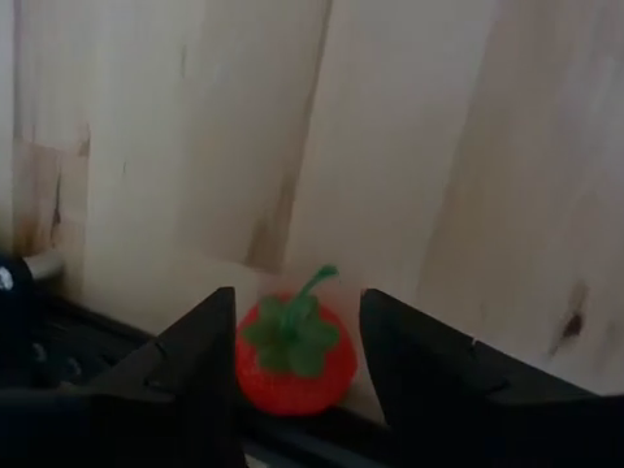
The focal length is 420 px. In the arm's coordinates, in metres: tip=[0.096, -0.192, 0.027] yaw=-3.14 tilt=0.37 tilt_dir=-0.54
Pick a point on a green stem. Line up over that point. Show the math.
Green stem: at (294, 356)
Spot straight below the gripper: (322, 277)
Error right in the picture ≈ -0.006 m
Error up in the picture ≈ -0.022 m
Picture right, in the arm's axes = (cos(yaw), sin(yaw)) = (cos(-3.14), sin(-3.14)) = (-1.000, -0.002)
Picture up, in the arm's axes = (-sin(yaw), cos(yaw)) = (0.002, -1.000)
Move = error right * picture right + error up * picture up = -0.006 * (-1.000, -0.002) + (-0.022) * (0.002, -1.000) = (0.006, 0.022) m
New position = tip + move = (0.096, -0.192) + (0.006, 0.022) = (0.102, -0.170) m
Length of the move = sqrt(0.006^2 + 0.022^2) = 0.023 m
Lined up before moving (within 0.02 m)? 0.023 >= 0.02, so no
